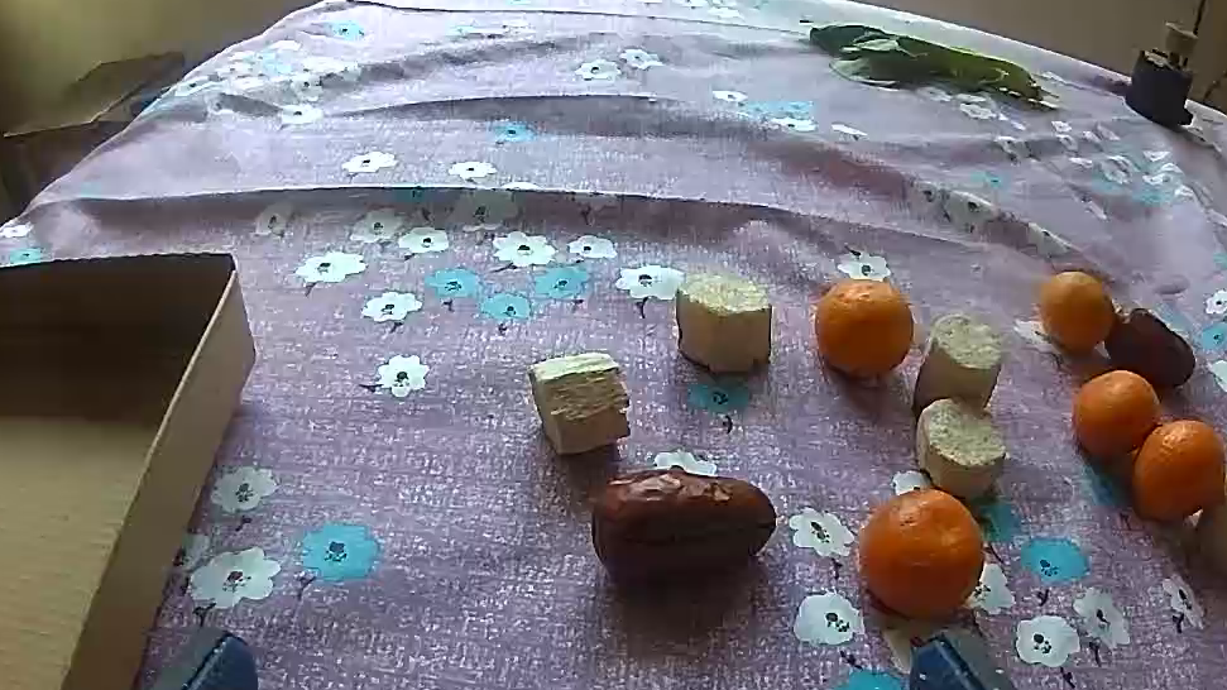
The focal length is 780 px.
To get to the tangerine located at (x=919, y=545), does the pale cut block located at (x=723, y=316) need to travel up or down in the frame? down
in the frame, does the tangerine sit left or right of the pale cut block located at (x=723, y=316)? right
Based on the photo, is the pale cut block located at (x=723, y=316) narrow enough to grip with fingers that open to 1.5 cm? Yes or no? No
